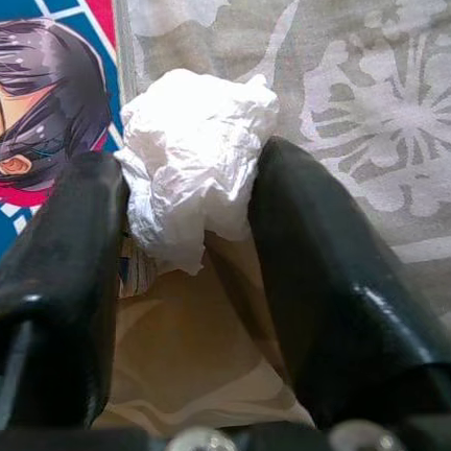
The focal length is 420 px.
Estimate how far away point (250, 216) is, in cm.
9.2
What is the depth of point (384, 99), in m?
0.109
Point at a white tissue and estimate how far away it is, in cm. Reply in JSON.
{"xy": [197, 129], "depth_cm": 8.9}
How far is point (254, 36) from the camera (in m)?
0.113
